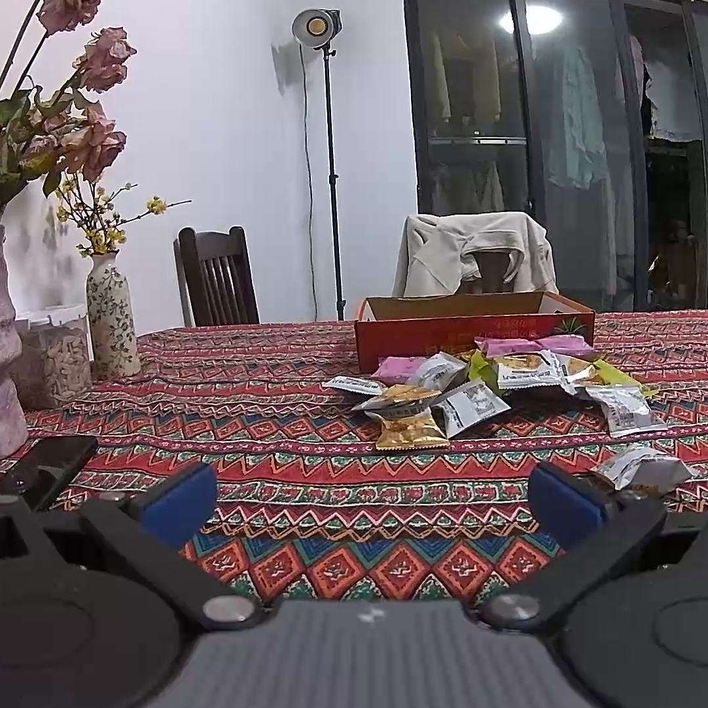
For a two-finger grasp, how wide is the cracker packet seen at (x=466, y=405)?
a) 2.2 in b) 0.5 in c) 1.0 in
a
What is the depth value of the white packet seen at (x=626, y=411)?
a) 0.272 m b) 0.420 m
b
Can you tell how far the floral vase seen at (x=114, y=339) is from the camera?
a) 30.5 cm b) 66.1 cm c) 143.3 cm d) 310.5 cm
b
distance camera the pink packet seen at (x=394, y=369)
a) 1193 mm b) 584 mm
b
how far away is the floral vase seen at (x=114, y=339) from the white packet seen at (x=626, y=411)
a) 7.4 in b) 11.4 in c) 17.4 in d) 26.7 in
d
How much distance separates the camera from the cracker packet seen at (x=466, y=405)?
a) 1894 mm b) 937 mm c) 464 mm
c
